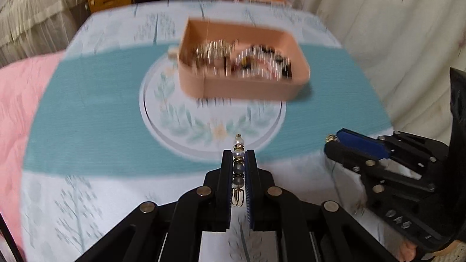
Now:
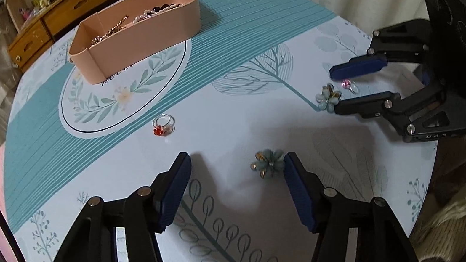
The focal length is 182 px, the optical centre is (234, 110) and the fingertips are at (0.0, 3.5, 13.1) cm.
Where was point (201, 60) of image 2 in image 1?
[289, 133]
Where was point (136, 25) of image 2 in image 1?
[258, 80]
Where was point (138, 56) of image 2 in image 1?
[240, 96]
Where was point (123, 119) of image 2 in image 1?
[213, 151]
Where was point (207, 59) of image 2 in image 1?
[294, 134]
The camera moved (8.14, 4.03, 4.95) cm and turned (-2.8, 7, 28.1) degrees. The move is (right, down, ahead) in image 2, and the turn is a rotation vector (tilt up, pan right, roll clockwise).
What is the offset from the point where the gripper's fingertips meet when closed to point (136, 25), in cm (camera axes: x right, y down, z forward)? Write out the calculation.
In image 1: (258, 80)
Lens distortion: too large to triangulate
Estimated depth ~ 15.5 cm
Right of the camera ~ -10.3 cm
Down from the camera ~ -8.9 cm
From the fingertips = (right, down, depth) - fingertips = (-10.3, -8.9, 15.5) - (0.0, 3.5, 13.1) = (-10.3, -12.4, 2.4) cm
Between the fingers? no
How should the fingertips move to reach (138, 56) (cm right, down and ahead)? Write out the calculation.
In image 1: (240, 96)
Lens distortion: too large to triangulate
Estimated depth ~ 18.5 cm
Right of the camera ~ -11.2 cm
Down from the camera ~ -6.3 cm
From the fingertips = (right, down, depth) - fingertips = (-11.2, -6.3, 18.5) - (0.0, 3.5, 13.1) = (-11.2, -9.8, 5.4) cm
Between the fingers? no
